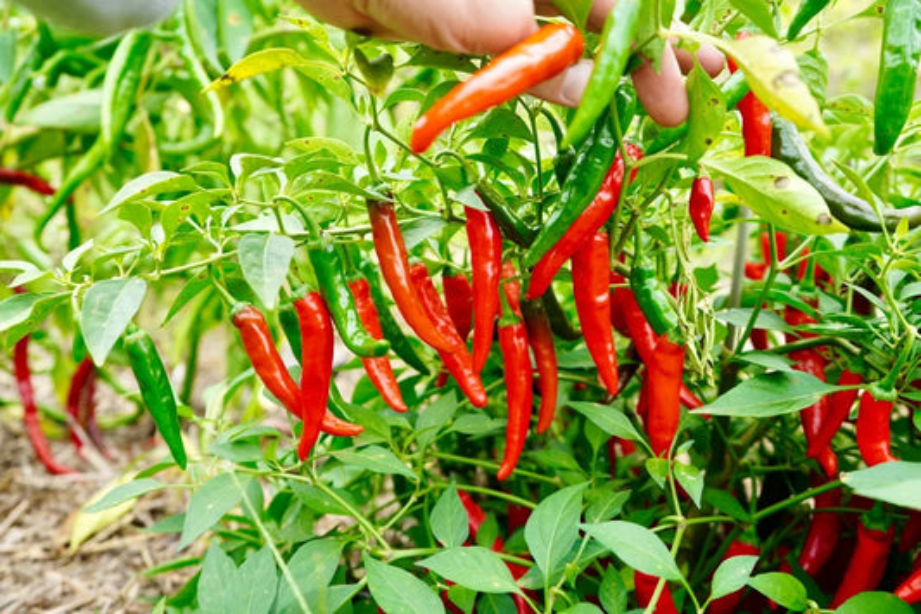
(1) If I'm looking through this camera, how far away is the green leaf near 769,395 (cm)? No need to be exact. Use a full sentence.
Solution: The camera sees the green leaf near 769,395 at a depth of 52 cm.
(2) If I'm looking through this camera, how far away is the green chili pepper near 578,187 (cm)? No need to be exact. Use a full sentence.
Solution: The camera sees the green chili pepper near 578,187 at a depth of 49 cm.
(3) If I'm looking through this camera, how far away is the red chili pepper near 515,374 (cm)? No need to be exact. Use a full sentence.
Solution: The camera sees the red chili pepper near 515,374 at a depth of 57 cm.
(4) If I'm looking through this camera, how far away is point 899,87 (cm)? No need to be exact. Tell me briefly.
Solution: The camera sees point 899,87 at a depth of 47 cm.
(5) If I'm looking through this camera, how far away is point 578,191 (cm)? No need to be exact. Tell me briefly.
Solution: The camera sees point 578,191 at a depth of 49 cm.
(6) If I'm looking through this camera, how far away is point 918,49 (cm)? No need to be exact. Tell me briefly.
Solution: The camera sees point 918,49 at a depth of 47 cm.
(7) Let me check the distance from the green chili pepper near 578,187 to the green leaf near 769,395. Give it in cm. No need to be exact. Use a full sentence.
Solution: The vector from the green chili pepper near 578,187 to the green leaf near 769,395 has a length of 12 cm.
